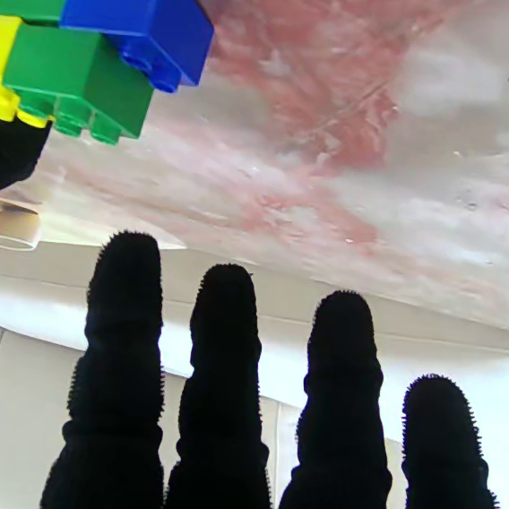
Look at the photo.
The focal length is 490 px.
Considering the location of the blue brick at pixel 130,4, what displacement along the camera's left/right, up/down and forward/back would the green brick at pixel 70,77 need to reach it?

0.7 inches right / 0.7 inches up / 0.2 inches back

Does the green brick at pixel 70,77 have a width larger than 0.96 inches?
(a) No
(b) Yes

b

